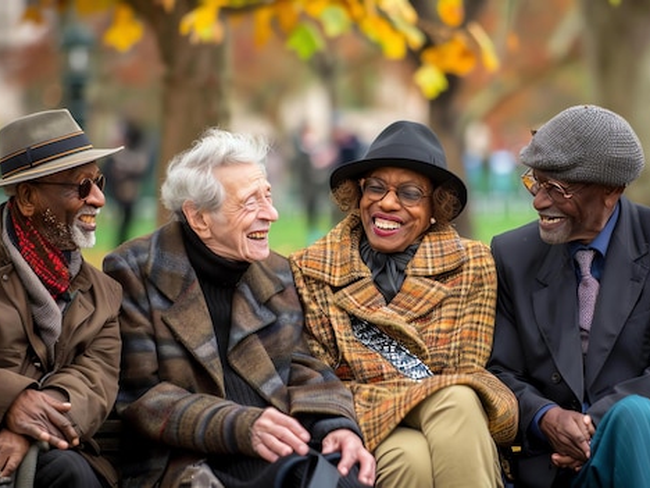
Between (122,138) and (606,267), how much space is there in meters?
28.4

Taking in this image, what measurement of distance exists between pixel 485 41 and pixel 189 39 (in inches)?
74.7

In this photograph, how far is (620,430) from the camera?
7.35 m

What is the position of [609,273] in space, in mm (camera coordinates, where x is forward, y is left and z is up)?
(8160, -1088, -112)

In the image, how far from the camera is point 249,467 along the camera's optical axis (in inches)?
298

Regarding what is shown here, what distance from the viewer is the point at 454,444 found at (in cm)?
751

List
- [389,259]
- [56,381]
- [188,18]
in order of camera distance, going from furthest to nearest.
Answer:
1. [188,18]
2. [389,259]
3. [56,381]

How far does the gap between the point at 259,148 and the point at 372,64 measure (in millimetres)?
59359

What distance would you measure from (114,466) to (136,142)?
2716 cm

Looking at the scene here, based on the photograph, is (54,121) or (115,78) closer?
(54,121)

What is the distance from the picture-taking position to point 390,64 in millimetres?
71632

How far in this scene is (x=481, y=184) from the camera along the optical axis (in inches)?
2427

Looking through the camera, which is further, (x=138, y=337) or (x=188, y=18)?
(x=188, y=18)

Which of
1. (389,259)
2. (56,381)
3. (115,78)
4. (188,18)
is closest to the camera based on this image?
(56,381)

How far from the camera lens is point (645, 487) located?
720cm

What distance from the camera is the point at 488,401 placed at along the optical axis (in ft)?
25.3

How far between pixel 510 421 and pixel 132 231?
29.0 m

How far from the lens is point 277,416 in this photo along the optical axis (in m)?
7.54

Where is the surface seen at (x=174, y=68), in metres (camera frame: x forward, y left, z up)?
(13.45, 0.95, 1.10)

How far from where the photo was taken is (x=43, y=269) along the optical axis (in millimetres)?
7566

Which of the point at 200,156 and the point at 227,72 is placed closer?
the point at 200,156

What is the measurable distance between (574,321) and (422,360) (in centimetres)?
64

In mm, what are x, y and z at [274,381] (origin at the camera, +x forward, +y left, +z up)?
(7949, 189, -512)
